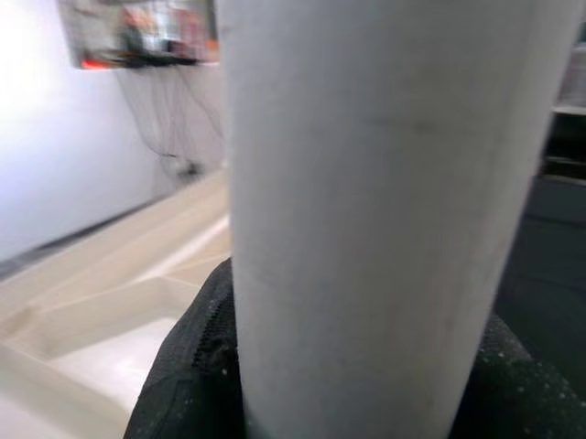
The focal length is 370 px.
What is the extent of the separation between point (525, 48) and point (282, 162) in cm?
3.2

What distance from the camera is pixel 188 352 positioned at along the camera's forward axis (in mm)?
60

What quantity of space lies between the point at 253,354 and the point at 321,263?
1.9 centimetres

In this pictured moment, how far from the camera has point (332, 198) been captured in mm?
50

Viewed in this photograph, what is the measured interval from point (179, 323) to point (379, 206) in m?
0.04

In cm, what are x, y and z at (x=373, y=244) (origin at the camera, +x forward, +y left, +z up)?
(5.1, -1.1, -0.4)

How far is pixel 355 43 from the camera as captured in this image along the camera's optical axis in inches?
1.65

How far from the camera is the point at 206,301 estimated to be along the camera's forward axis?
2.76 inches

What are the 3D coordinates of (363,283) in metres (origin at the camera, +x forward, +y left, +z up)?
(0.054, -0.010, -0.010)

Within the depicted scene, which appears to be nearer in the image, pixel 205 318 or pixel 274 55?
pixel 274 55

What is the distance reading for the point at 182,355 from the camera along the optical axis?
0.197 ft

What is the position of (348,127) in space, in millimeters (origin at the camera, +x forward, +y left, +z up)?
(46, -7, 11)

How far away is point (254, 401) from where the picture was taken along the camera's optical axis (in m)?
0.06

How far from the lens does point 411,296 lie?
54 millimetres

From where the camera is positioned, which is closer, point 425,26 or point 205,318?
point 425,26

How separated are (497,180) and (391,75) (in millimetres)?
21

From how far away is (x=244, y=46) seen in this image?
47mm

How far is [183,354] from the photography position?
6.0 centimetres

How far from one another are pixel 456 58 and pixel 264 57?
23 mm

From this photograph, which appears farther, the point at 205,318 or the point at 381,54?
the point at 205,318
